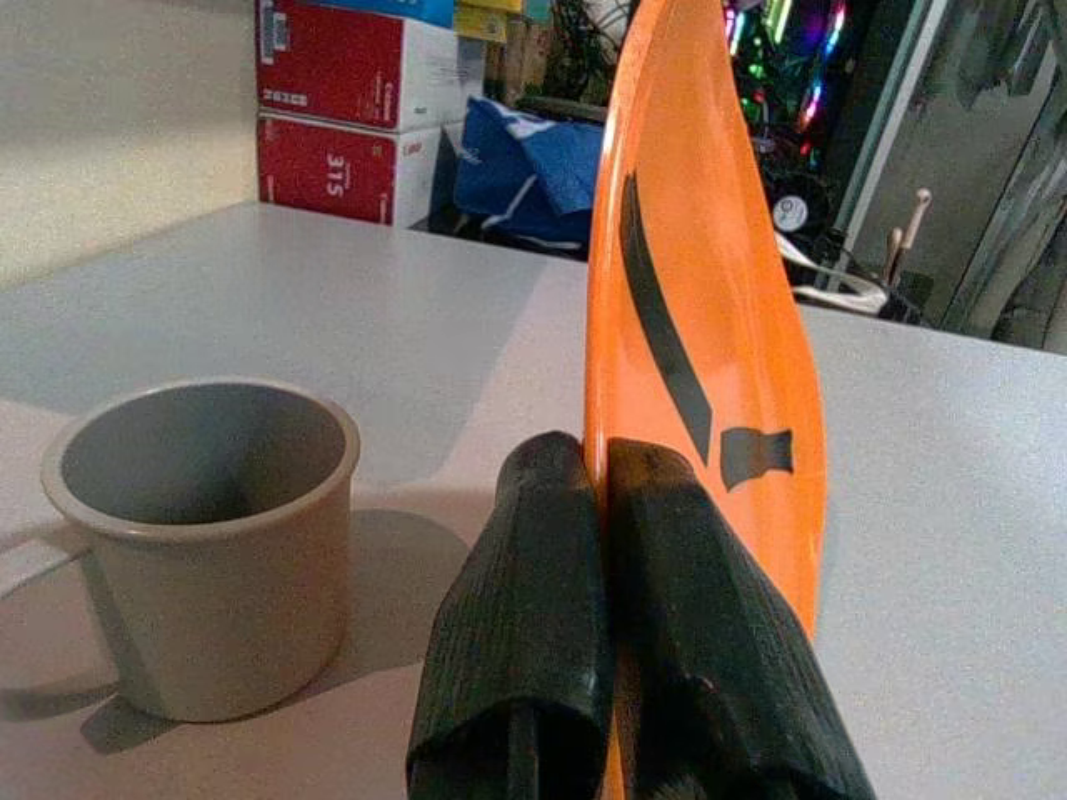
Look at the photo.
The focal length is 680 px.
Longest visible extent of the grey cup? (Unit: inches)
Around 4.2 in long.
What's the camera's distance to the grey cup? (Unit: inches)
6.6 in from the camera.
